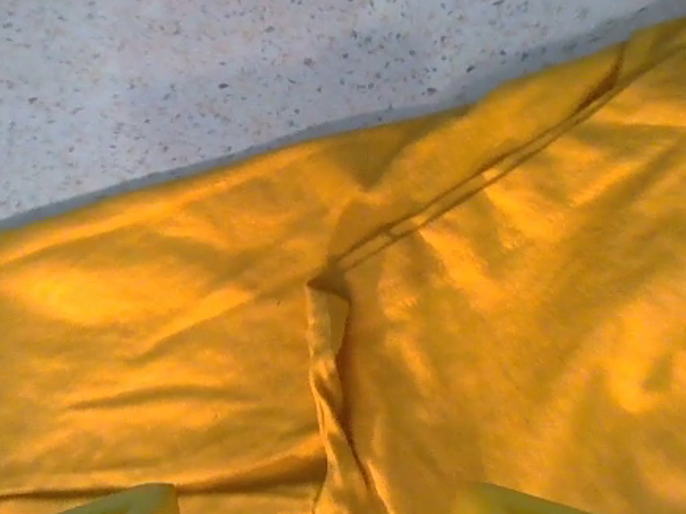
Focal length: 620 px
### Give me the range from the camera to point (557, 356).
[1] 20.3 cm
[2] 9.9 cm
1

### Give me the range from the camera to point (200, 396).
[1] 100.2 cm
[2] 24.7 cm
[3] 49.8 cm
2

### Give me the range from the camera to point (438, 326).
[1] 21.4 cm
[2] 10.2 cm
1

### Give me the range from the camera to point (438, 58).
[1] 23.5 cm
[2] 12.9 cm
1

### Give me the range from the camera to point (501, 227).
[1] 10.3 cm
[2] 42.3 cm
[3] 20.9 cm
3

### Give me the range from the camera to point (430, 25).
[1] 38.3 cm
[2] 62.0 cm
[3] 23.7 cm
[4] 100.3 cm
3

